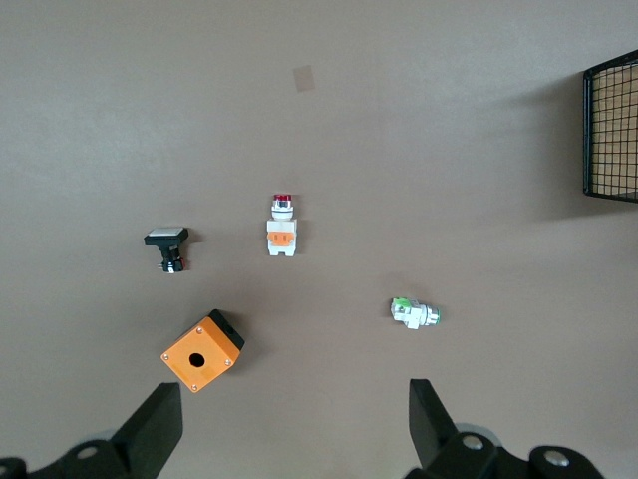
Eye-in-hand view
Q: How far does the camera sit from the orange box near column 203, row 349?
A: In camera coordinates, the orange box near column 203, row 349 has a depth of 51.8 cm.
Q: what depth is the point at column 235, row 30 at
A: Relative to the camera, the point at column 235, row 30 sits at a depth of 48.8 cm.
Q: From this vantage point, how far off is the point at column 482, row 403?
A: The camera sees the point at column 482, row 403 at a depth of 58.5 cm.
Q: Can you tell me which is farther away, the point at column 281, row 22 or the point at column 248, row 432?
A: Looking at the point at column 281, row 22 and the point at column 248, row 432, the one further back is the point at column 248, row 432.
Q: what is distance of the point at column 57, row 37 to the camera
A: The distance between the lens and the point at column 57, row 37 is 50.0 cm.
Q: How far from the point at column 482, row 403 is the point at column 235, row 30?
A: Going straight from the point at column 235, row 30 to the point at column 482, row 403 covers 63.3 cm.
